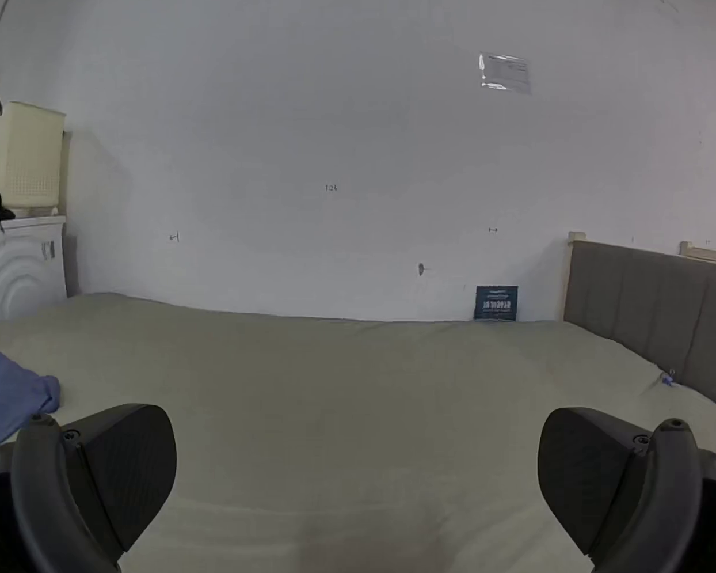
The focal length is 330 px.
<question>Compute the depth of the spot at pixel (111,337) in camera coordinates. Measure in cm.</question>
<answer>The spot at pixel (111,337) sits about 78.9 centimeters away.</answer>
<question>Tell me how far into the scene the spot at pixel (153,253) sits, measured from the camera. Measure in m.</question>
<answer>Around 1.197 meters.</answer>
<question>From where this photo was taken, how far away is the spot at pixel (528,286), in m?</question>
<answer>Roughly 1.183 meters.</answer>
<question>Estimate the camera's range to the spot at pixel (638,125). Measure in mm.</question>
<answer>Roughly 1017 millimeters.</answer>
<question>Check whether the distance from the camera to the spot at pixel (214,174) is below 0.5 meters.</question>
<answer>no</answer>
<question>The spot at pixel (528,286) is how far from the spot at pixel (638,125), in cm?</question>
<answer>That's roughly 97.8 centimeters.</answer>
